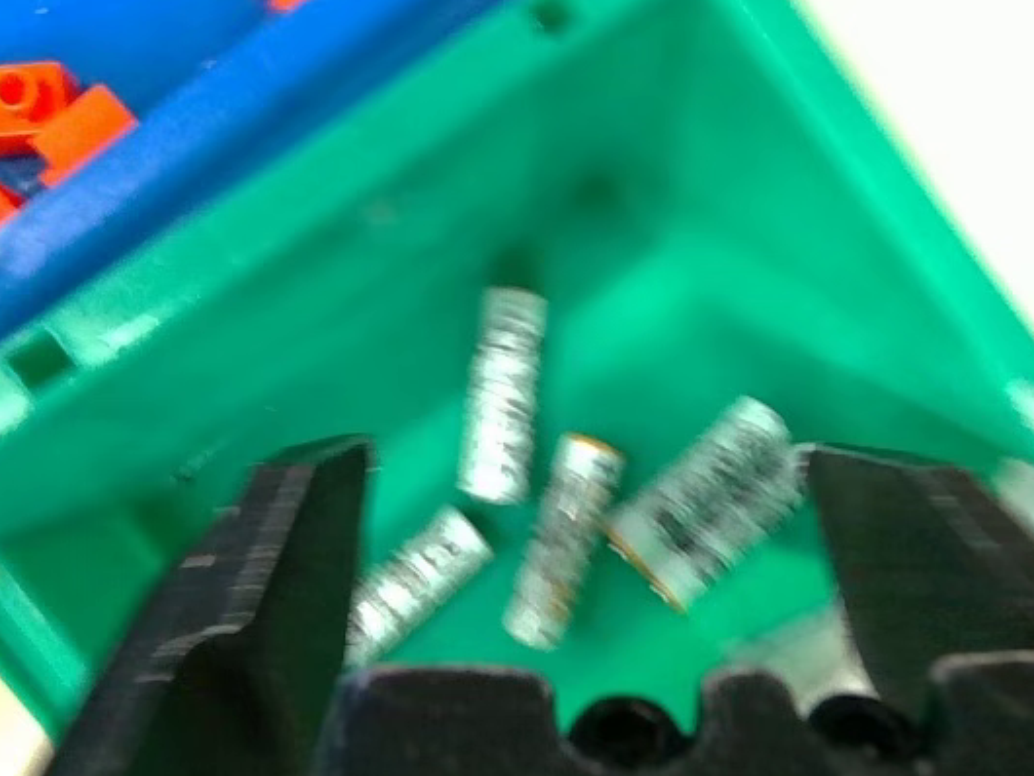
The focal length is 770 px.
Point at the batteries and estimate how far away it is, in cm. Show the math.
Pixel: (564, 537)
Opposite edges: (530, 647), (595, 440)
Size in pixels = sqrt((595 - 530)**2 + (647 - 440)**2) = 217 px
True size ~ 4.8 cm
Depth = focal length * true size / size in pixels = 770 * 4.8 / 217 = 17.0 cm
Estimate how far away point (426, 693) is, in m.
0.053
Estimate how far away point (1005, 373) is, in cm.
10.9
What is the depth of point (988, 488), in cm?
7.6
